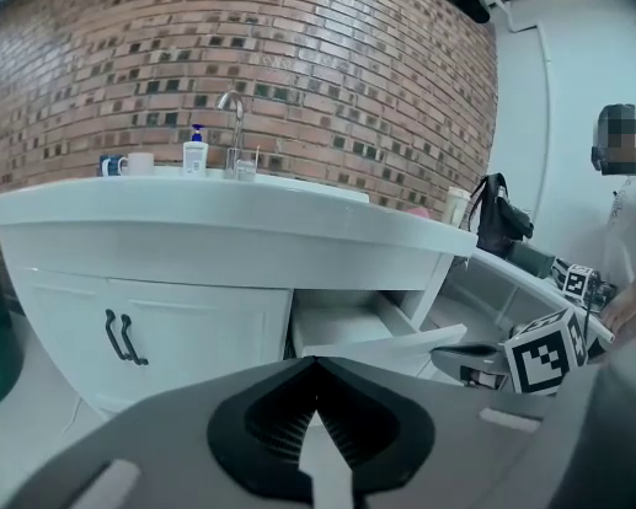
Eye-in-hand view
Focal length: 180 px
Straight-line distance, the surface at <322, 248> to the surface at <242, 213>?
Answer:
117 mm.
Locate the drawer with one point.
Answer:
<354, 327>
